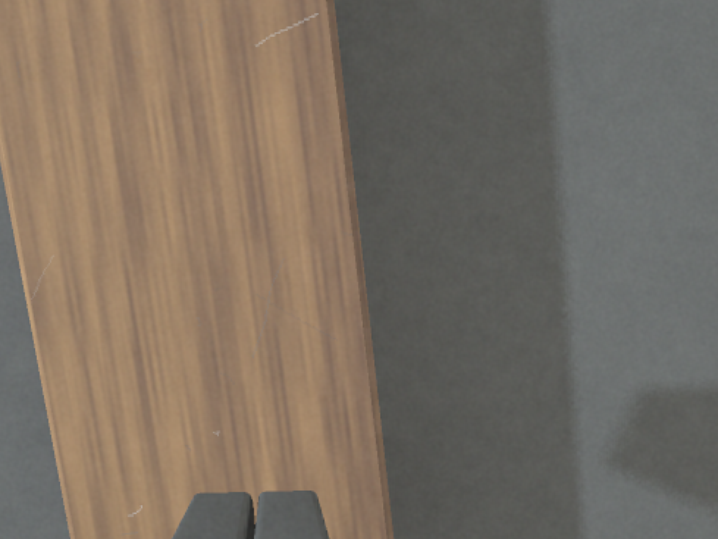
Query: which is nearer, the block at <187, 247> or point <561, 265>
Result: block at <187, 247>
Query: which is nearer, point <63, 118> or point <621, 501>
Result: point <63, 118>
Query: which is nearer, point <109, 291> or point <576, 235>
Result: point <109, 291>
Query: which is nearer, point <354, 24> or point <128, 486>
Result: point <128, 486>
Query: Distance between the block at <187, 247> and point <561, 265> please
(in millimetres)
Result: 77
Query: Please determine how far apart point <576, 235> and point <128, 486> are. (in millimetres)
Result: 97
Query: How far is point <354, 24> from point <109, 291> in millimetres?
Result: 69
